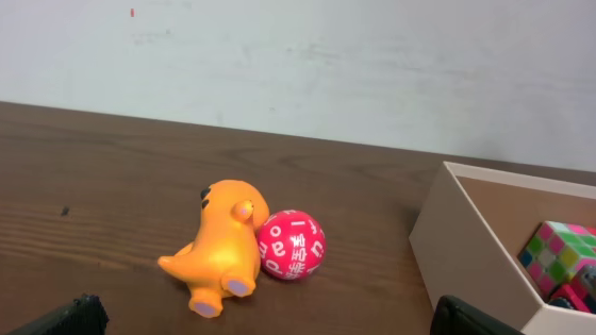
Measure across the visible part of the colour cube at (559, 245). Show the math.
True span ≈ 5.9 cm
Edges: (545, 221), (575, 272)
Span in the image = sqrt((575 - 545)^2 + (272 - 221)^2) = 59 px
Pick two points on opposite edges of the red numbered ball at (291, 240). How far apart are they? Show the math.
True span ≈ 5.9 cm
Edges: (286, 210), (298, 277)
Span in the image = sqrt((298 - 286)^2 + (277 - 210)^2) = 68 px
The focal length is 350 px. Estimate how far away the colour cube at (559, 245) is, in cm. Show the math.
Depth = focal length * true span / span in the image = 350 * 5.9 / 59 = 35.0 cm
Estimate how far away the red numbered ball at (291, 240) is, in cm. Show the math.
Depth = focal length * true span / span in the image = 350 * 5.9 / 68 = 30.4 cm
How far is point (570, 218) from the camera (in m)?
0.361
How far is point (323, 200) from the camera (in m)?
0.451
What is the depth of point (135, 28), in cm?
52.5
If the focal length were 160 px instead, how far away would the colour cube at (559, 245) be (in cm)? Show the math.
Depth = focal length * true span / span in the image = 160 * 5.9 / 59 = 16.0 cm
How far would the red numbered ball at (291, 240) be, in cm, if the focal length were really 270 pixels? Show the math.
Depth = focal length * true span / span in the image = 270 * 5.9 / 68 = 23.4 cm
